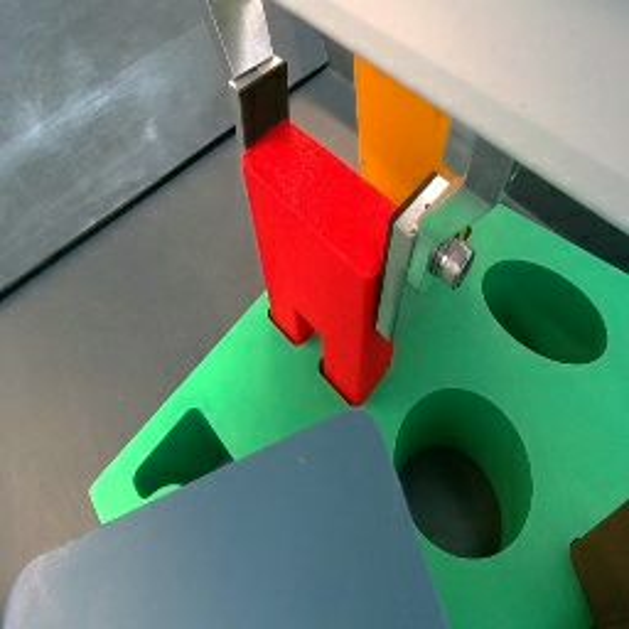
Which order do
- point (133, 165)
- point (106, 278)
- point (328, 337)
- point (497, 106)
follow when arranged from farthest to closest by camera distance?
point (133, 165), point (106, 278), point (328, 337), point (497, 106)

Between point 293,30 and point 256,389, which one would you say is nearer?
point 256,389

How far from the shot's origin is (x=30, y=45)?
332 millimetres

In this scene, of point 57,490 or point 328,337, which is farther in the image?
point 57,490

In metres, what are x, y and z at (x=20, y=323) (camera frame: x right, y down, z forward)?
(-0.236, 0.005, 0.313)

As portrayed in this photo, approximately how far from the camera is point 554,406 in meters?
0.158

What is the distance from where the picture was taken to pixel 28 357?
0.294 m

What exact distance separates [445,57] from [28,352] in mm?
338

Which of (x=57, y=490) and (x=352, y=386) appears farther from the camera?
(x=57, y=490)

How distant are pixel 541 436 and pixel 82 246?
1.194ft

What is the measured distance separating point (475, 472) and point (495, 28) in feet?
0.579

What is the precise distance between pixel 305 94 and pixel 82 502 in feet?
1.076

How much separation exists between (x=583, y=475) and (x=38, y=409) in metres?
0.322

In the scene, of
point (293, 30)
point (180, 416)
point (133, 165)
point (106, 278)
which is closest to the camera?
point (180, 416)

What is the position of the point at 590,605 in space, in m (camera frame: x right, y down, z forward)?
(0.092, 0.071, 0.123)

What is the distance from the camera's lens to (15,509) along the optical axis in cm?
23.7

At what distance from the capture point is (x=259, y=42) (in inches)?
5.55

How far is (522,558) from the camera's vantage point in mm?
135

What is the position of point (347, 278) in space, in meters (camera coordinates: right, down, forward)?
(0.014, -0.009, 0.130)

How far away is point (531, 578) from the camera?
132 millimetres

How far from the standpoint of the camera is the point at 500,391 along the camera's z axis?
165mm

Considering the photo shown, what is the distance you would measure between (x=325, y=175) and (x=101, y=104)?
0.301 meters

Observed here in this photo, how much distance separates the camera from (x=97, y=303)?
1.009ft
